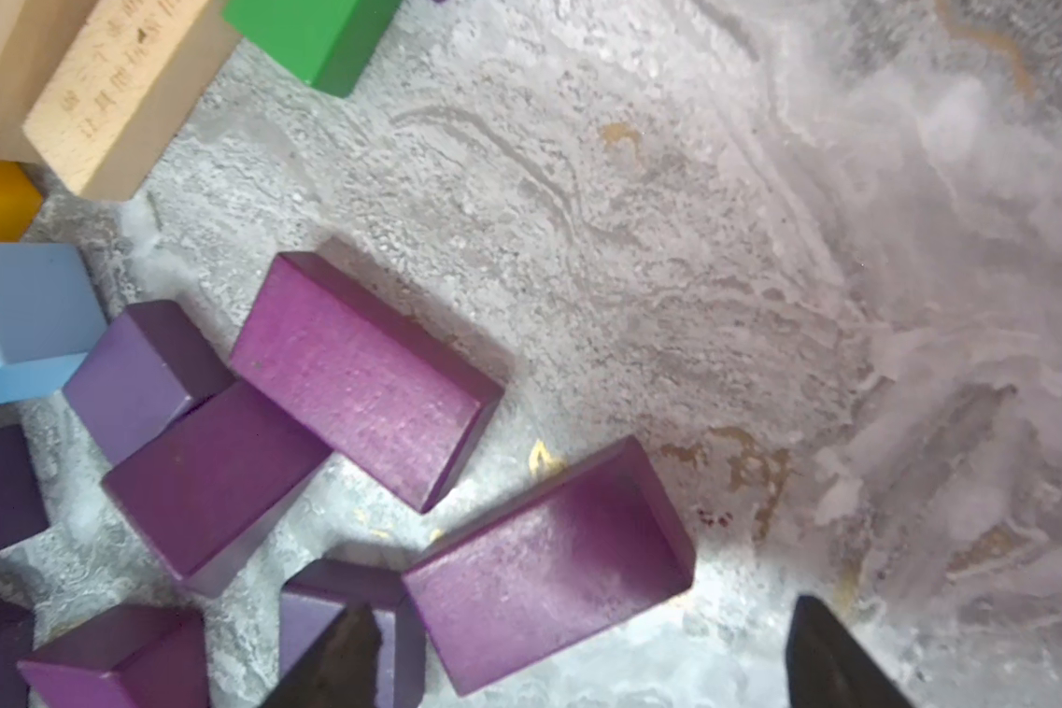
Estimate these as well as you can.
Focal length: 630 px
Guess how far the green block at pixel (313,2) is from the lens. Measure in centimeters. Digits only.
13.9

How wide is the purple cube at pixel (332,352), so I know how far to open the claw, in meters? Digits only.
0.032

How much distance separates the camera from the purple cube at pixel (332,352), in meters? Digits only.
0.142

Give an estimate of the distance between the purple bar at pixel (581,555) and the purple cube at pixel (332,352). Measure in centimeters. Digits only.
6.9

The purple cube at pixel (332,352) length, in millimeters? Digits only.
60

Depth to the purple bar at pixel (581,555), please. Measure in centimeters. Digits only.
13.1

